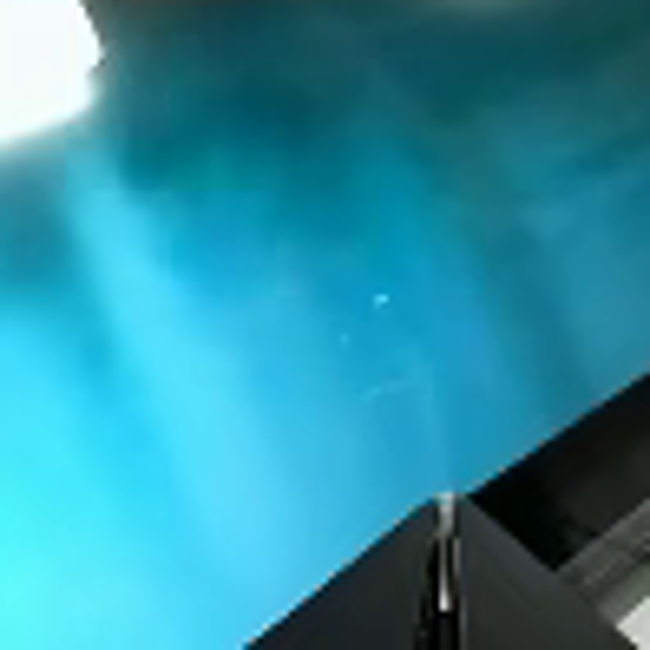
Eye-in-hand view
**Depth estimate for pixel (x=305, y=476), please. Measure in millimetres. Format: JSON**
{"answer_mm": 524}

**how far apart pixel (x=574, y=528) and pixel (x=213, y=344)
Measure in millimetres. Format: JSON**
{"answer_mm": 164}

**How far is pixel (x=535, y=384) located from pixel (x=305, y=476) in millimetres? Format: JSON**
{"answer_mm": 109}

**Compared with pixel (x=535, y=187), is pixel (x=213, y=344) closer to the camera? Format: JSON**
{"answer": true}

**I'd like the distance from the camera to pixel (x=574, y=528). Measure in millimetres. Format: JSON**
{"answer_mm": 586}

